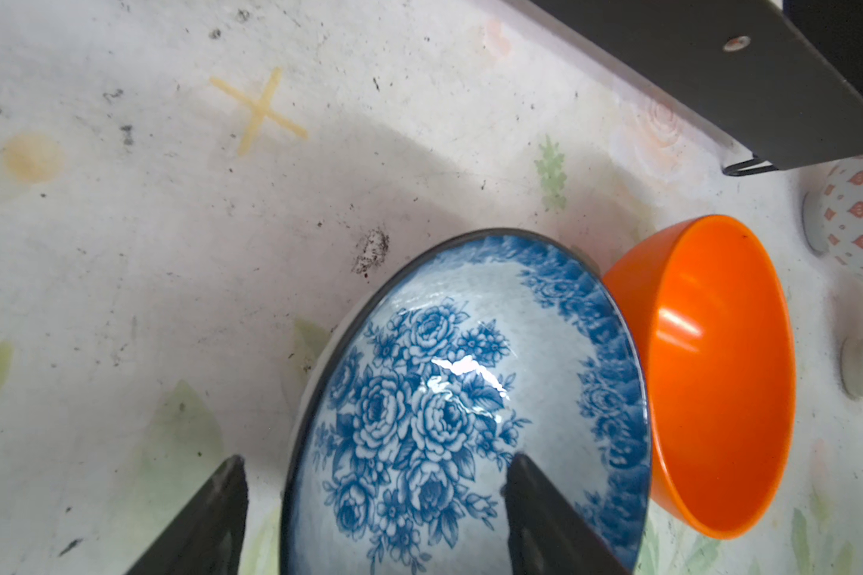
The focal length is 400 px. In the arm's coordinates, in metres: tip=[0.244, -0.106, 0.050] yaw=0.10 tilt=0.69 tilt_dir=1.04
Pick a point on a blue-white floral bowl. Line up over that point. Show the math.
Blue-white floral bowl: pixel (440, 390)
Going straight down, the gripper lands at: (339, 439)
Error right in the image ≈ 0.041 m
Error up in the image ≈ 0.008 m
Image right, in the arm's axes = (cos(yaw), sin(yaw)) = (cos(0.10), sin(0.10)) = (0.995, 0.100)
Image up, in the arm's axes = (-sin(yaw), cos(yaw)) = (-0.100, 0.995)
Move = error right × image right + error up × image up = 0.041 × (0.995, 0.100) + 0.008 × (-0.100, 0.995) = (0.040, 0.012) m
Target = tip + move = (0.244, -0.106) + (0.040, 0.012) = (0.284, -0.094) m
Length of the move = √(0.040² + 0.012²) = 0.042 m
Lined up to begin with (within 0.02 m)? 0.042 ≥ 0.02, so no
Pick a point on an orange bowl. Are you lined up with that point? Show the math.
Orange bowl: pixel (718, 379)
Going straight down, the gripper lands at: (339, 439)
Error right in the image ≈ 0.185 m
Error up in the image ≈ 0.003 m
Image right, in the arm's axes = (cos(yaw), sin(yaw)) = (cos(0.10), sin(0.10)) = (0.995, 0.100)
Image up, in the arm's axes = (-sin(yaw), cos(yaw)) = (-0.100, 0.995)
Move = error right × image right + error up × image up = 0.185 × (0.995, 0.100) + 0.003 × (-0.100, 0.995) = (0.184, 0.021) m
Target = tip + move = (0.244, -0.106) + (0.184, 0.021) = (0.428, -0.085) m
Length of the move = √(0.184² + 0.021²) = 0.185 m
Lined up (within 0.02 m)? 0.185 ≥ 0.02, so no
